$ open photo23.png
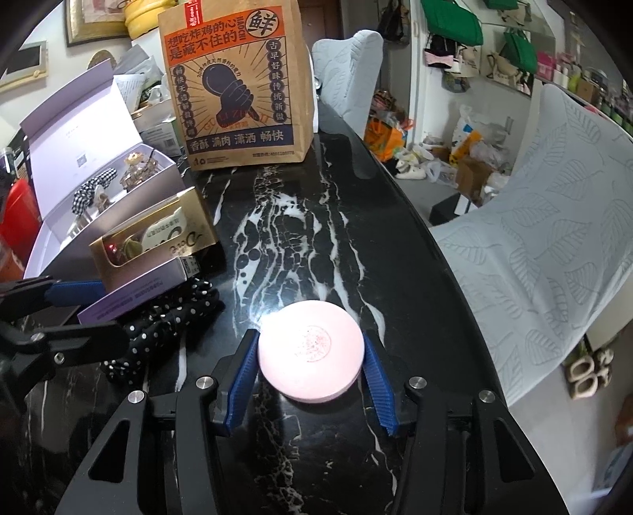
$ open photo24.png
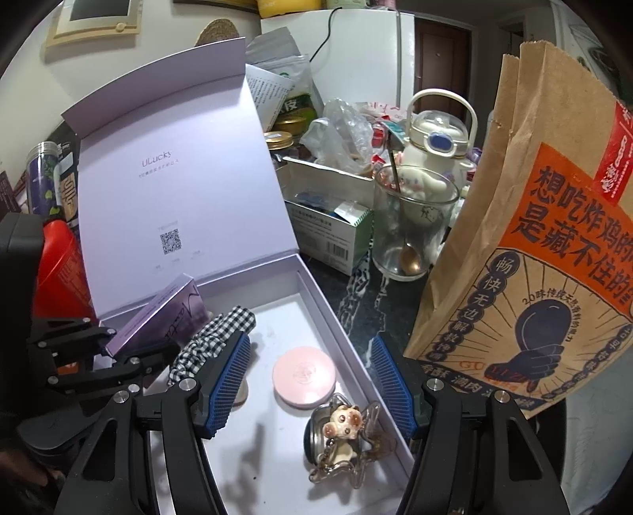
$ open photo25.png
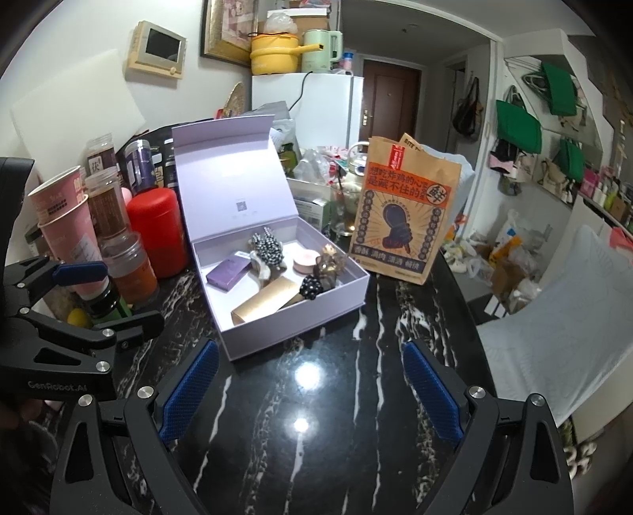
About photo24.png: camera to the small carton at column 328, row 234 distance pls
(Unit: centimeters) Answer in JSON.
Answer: {"result_cm": 25.5}
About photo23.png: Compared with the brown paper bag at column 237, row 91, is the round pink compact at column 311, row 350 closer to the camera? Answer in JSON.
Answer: {"result": true}
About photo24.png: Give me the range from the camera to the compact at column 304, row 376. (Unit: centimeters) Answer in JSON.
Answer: {"result_cm": 17.5}
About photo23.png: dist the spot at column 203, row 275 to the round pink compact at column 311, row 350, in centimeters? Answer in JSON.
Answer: {"result_cm": 10.8}
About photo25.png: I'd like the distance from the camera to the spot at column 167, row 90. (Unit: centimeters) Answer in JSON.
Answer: {"result_cm": 47.9}
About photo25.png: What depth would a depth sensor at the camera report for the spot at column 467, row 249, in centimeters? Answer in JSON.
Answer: {"result_cm": 177.9}
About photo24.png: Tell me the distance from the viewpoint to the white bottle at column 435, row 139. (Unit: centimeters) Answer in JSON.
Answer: {"result_cm": 22.7}
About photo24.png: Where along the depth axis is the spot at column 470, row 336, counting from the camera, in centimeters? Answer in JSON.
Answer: {"result_cm": 11.6}
